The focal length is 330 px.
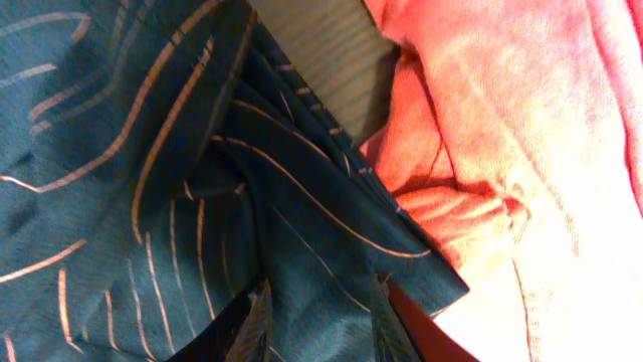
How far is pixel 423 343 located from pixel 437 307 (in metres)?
0.049

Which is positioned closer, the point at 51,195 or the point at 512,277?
the point at 51,195

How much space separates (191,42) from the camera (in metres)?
0.094

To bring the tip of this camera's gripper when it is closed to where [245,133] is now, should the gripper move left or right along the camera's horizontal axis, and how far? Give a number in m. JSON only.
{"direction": "left", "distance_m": 0.023}

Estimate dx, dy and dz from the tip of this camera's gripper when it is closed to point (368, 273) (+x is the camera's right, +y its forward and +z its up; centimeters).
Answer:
(1.6, 0.8, 0.5)

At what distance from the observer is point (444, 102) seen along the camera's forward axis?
0.098m

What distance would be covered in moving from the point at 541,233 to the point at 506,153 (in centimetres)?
3.4

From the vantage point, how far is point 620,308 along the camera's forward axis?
127mm

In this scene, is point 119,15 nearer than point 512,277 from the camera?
Yes

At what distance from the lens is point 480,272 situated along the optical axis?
0.118 m

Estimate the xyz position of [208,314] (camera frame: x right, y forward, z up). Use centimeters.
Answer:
(-3.7, 10.9, -4.5)

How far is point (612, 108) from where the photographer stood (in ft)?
0.352

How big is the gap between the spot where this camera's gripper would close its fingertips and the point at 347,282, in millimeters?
13

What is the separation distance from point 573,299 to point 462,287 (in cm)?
5.7

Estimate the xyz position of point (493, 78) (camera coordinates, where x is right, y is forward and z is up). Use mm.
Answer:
(54, 100, 31)

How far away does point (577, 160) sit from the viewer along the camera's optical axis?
111 mm

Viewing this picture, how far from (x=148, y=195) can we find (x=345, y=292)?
0.070 meters

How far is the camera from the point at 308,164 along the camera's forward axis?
4.10 inches

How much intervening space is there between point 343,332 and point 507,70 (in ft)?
0.321

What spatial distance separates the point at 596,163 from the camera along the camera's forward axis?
0.112 metres

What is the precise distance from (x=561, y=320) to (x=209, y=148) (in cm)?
14.7

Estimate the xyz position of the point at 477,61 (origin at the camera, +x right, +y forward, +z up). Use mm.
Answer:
(48, 99, 36)

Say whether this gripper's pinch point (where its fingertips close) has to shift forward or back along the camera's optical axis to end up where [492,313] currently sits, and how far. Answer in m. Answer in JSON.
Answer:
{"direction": "forward", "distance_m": 0.030}

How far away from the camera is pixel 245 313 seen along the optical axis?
0.071 metres
